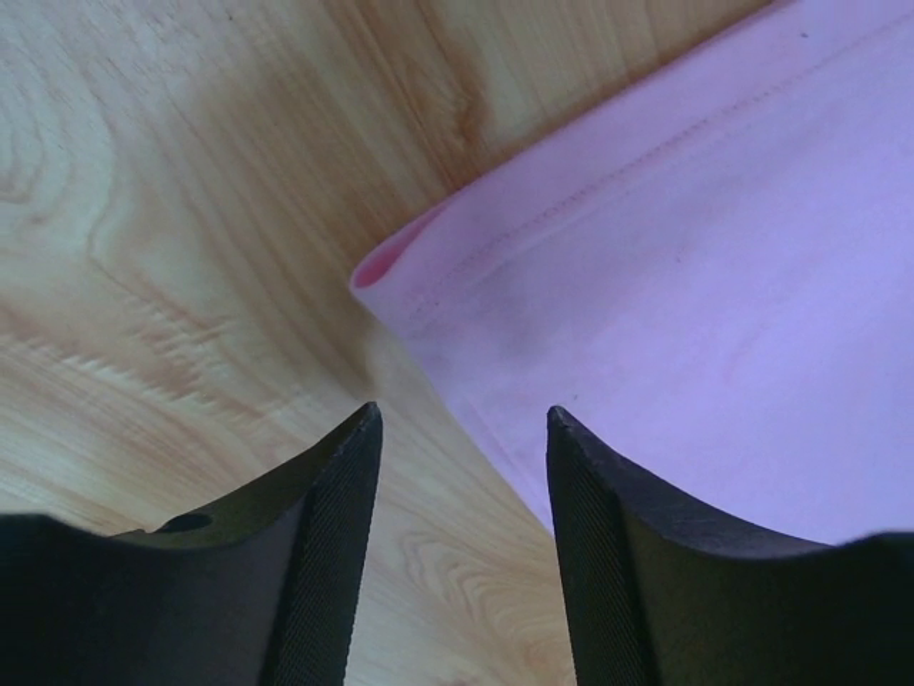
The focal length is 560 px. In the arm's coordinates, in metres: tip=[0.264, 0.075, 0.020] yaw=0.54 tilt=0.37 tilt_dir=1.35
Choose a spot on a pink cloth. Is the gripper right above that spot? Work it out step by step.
Pink cloth: pixel (683, 272)
Spot straight below the gripper: (451, 393)
Offset right in the picture ~ 0.067 m
Offset up in the picture ~ 0.031 m
Picture right, in the arm's axes = (cos(yaw), sin(yaw)) = (cos(0.54), sin(0.54)) = (0.858, 0.514)
Picture up, in the arm's axes = (-sin(yaw), cos(yaw)) = (-0.514, 0.858)
Move = offset right * picture right + offset up * picture up = 0.067 * (0.858, 0.514) + 0.031 * (-0.514, 0.858) = (0.042, 0.061) m
New position = tip + move = (0.264, 0.075) + (0.042, 0.061) = (0.306, 0.136) m
Distance to move = sqrt(0.042**2 + 0.061**2) = 0.074 m
Lined up (within 0.02 m)? 0.074 >= 0.02, so no
